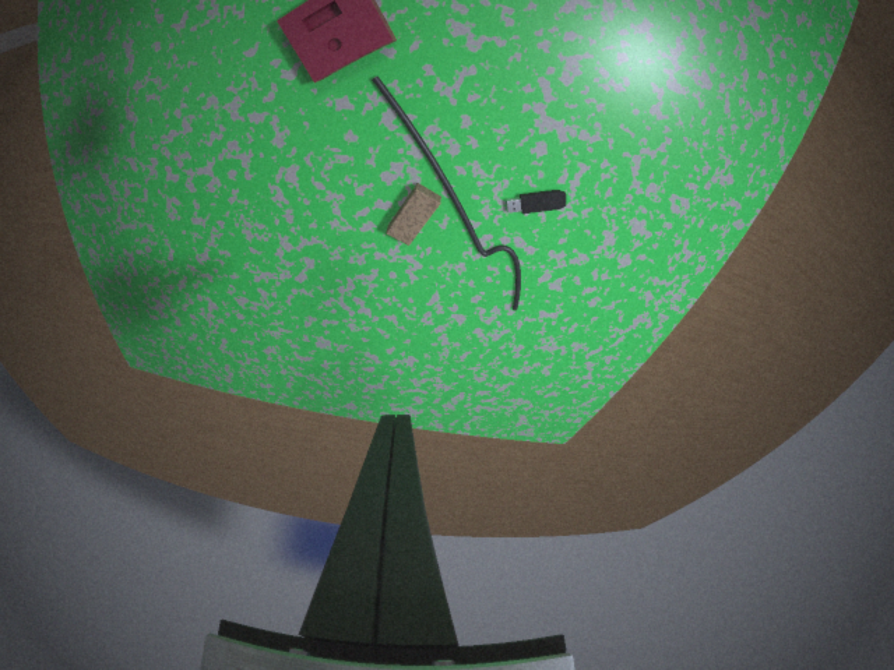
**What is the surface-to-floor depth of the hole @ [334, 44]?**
~0.6 cm.

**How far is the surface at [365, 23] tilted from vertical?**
~90 deg.

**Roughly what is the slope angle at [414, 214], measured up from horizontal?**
~0 deg.

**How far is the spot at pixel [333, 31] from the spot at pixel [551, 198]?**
~21.8 cm.

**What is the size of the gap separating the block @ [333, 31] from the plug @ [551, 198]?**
~16.0 cm.

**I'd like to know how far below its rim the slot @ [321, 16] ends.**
~1.0 cm.

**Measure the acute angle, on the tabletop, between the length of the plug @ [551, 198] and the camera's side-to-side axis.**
~12 deg.

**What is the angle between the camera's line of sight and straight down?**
~46 deg.

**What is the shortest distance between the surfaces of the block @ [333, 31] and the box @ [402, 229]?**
~11.4 cm.

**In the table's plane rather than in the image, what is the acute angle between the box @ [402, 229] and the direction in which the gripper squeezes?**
~54 deg.

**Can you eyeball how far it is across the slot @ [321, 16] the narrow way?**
~1.2 cm.

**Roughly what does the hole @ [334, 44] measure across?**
~1.0 cm.

